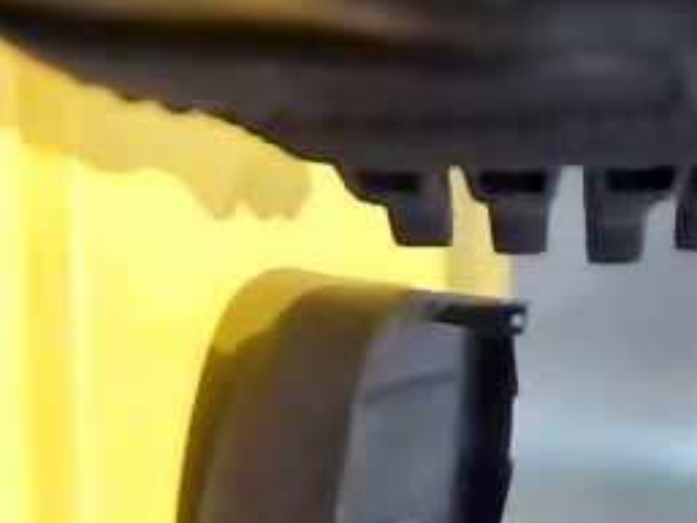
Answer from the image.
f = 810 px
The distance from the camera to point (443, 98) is 6.2 centimetres.
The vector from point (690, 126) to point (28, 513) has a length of 14.0 centimetres.
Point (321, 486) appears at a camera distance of 20.6 centimetres.
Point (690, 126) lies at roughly 6.1 centimetres from the camera.
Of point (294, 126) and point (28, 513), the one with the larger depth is point (28, 513).
